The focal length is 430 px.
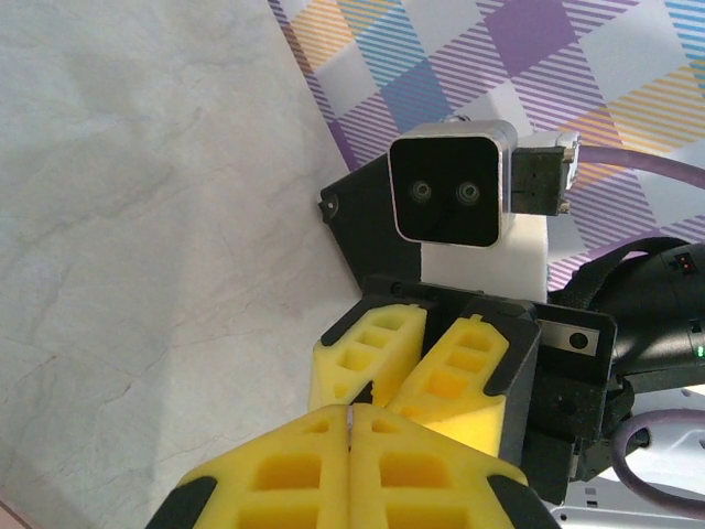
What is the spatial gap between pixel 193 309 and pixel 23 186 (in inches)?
6.08

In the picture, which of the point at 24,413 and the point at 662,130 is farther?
the point at 662,130

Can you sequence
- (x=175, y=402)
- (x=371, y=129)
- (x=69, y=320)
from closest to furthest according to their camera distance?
(x=69, y=320) < (x=175, y=402) < (x=371, y=129)

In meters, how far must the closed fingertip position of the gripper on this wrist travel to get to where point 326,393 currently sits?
0.03

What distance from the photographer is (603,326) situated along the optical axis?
0.15 meters

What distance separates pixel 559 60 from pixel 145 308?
571mm

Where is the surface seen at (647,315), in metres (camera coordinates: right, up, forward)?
(0.137, -0.023, 0.195)

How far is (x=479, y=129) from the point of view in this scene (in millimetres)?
150

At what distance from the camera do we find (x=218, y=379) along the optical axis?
0.38 meters

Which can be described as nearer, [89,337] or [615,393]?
[615,393]

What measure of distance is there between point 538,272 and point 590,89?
1.652 ft

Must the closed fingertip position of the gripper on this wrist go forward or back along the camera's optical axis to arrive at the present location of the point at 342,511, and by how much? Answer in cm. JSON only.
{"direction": "back", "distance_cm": 3.8}

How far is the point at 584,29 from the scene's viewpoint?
0.53 metres

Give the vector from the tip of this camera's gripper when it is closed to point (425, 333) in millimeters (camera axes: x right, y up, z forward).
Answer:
(28, 11, 64)

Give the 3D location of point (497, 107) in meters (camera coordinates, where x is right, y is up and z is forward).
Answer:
(0.214, 0.224, 0.608)

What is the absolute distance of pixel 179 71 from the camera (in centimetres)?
46.3

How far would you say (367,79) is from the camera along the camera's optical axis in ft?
2.25

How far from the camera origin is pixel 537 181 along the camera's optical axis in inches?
5.85

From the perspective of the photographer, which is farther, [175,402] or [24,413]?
[175,402]

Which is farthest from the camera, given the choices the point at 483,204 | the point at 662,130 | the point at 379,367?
the point at 662,130

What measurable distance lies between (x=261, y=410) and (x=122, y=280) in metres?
0.17

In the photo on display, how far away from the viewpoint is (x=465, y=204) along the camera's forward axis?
0.16 m

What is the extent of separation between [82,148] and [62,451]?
0.755ft

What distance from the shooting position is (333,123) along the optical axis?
0.72 m

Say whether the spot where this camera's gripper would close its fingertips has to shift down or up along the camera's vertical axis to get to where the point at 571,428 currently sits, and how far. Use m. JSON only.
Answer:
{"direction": "down", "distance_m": 0.022}

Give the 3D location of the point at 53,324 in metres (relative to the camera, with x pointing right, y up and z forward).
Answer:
(-0.201, -0.040, 0.294)

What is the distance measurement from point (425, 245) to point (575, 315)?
0.06 metres
